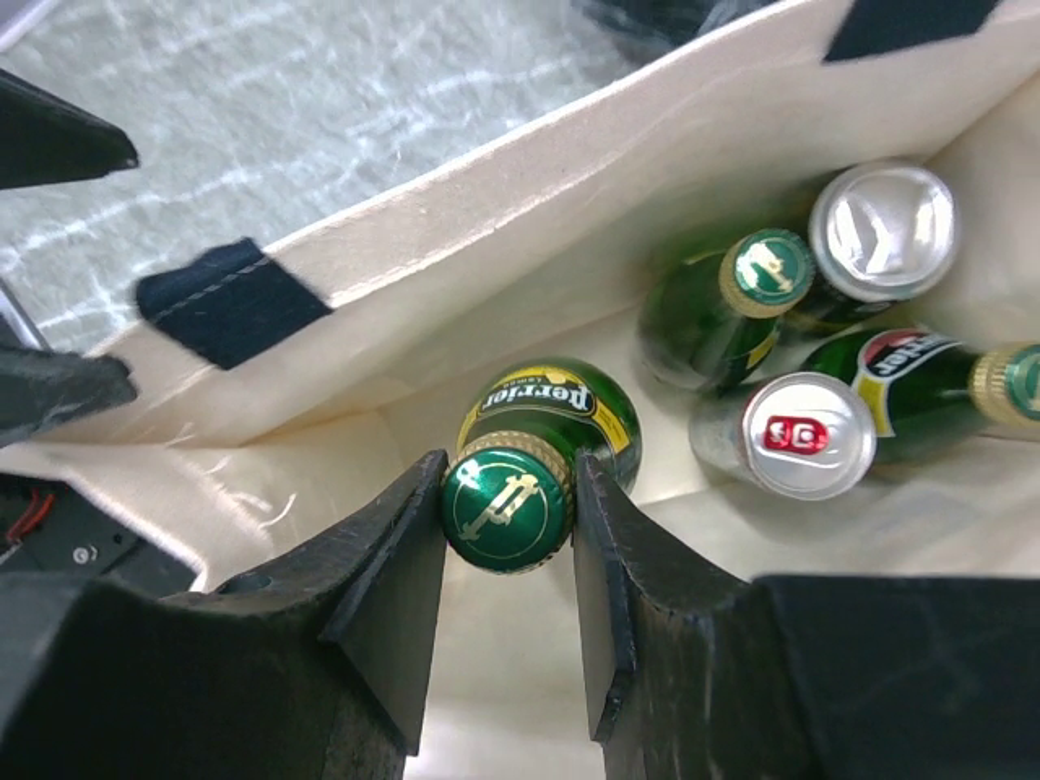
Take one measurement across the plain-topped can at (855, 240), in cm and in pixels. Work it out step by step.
True size ≈ 5.3 cm
Edge pixels: (830, 185), (888, 308)
Size in pixels = √((888 − 830)² + (308 − 185)²) = 136 px
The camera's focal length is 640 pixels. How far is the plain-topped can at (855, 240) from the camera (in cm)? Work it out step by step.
Distance from the camera = focal length × true size ÷ size in pixels = 640 × 5.3 ÷ 136 = 24.9 cm
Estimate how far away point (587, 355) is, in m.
0.397
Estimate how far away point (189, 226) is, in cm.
42.9
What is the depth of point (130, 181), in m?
0.435
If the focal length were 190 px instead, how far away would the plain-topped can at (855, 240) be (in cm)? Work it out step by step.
Distance from the camera = focal length × true size ÷ size in pixels = 190 × 5.3 ÷ 136 = 7.4 cm
